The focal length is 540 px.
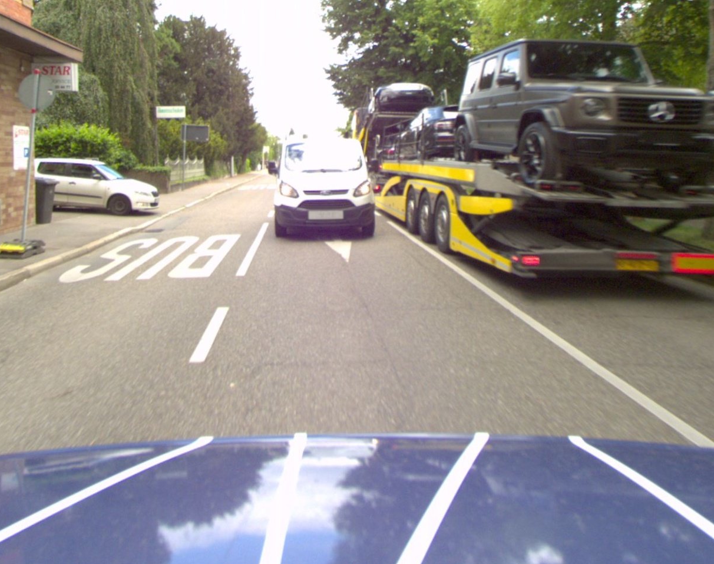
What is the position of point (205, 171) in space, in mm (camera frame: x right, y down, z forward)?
(-9448, -6708, 31959)

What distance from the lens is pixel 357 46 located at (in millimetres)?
28513

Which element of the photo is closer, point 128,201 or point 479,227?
point 479,227

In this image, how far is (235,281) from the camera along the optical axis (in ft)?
24.7

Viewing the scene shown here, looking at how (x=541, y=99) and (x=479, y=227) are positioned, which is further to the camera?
(x=479, y=227)

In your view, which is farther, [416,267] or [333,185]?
[333,185]

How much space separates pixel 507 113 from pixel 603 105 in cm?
226

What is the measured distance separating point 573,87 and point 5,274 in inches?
305

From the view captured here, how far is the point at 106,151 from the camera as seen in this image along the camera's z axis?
16656 millimetres

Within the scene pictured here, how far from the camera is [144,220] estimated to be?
1410 centimetres

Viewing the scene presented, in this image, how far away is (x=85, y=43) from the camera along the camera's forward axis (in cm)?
1858

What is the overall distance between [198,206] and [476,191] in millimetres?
13862

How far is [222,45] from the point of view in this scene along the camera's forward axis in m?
39.0

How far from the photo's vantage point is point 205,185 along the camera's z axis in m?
30.0

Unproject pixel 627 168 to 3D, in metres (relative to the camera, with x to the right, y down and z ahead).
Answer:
(2.39, -1.03, 4.96)

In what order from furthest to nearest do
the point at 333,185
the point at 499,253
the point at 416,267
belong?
the point at 333,185
the point at 416,267
the point at 499,253

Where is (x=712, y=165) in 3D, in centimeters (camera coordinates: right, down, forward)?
(310, -105, 497)

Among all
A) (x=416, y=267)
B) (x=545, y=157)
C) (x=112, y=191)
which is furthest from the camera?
(x=112, y=191)

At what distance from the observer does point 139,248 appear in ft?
34.3

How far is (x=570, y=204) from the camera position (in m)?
5.23

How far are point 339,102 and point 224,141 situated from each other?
8034mm

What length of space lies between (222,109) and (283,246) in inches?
1167

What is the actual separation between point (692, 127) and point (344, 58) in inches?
1148
